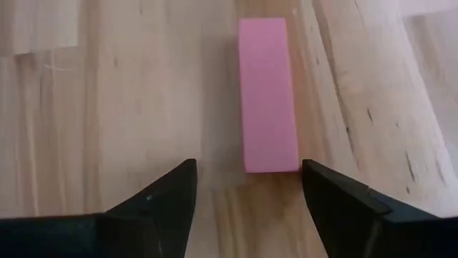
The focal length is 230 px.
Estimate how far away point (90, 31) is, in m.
0.127
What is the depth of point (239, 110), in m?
0.117
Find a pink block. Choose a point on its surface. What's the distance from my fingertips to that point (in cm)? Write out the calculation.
Where the fingertips would meet: pixel (256, 169), depth ≈ 10.9 cm
Pink block: pixel (266, 84), depth ≈ 10.3 cm
Forward = object depth - fingertip depth = 10.3 - 10.9 = -0.6 cm
Right of the fingertips ≈ 0.4 cm
Down from the fingertips ≈ -3.8 cm
Total distance = sqrt(forward^2 + right^2 + down^2) = sqrt((-0.6)^2 + 0.4^2 + (-3.8)^2) = 3.9 cm
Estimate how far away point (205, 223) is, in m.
0.107
